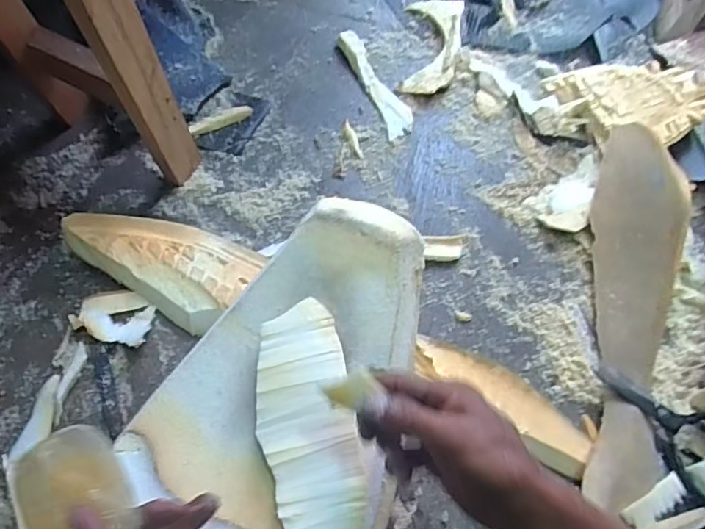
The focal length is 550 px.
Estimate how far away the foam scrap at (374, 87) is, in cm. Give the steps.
Edges: (346, 30), (404, 136)
Real size ~ 18.8 cm
Size in pixels = sqrt((404 - 346)**2 + (136 - 30)**2) = 121 px
Distance from the camera = focal length * real size / size in pixels = 550 * 18.8 / 121 = 85.5 cm
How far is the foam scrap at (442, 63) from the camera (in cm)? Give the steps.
Edges: (436, 0), (427, 95)
Real size ~ 15.5 cm
Size in pixels = sqrt((436 - 427)**2 + (95 - 0)**2) = 95 px
Distance from the camera = focal length * real size / size in pixels = 550 * 15.5 / 95 = 89.7 cm
